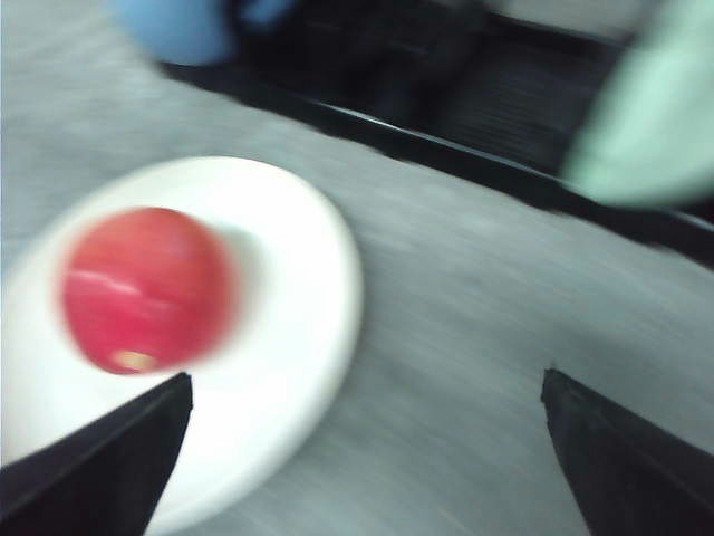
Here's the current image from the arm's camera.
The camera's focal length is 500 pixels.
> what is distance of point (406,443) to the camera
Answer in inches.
8.8
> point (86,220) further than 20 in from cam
no
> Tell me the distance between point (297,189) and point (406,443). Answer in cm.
14.3
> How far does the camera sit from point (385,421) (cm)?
23.0
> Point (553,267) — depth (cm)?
24.9
